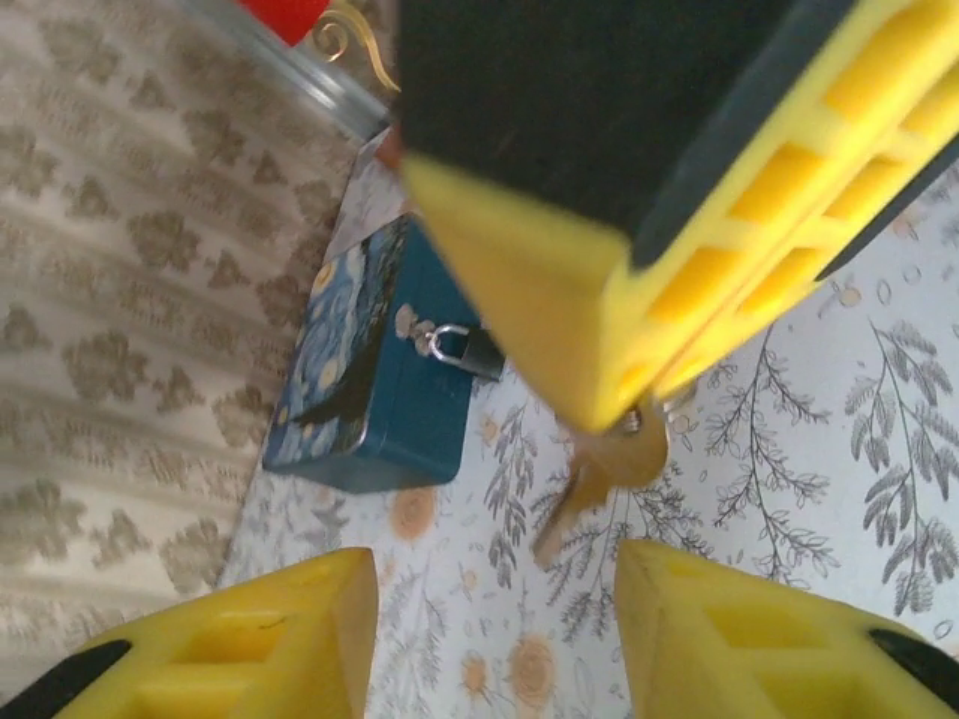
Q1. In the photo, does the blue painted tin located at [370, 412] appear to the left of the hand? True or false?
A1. True

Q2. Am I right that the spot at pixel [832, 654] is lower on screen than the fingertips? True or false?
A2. True

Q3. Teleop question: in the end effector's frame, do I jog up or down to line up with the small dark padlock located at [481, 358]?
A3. Down

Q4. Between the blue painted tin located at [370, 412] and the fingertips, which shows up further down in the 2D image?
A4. The fingertips

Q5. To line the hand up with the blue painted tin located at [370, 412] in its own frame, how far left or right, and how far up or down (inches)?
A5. 3 in to the left, 4 in down

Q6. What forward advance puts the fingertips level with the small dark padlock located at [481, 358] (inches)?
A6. 11 in

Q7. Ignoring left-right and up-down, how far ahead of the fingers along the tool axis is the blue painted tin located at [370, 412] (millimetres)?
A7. 216 mm

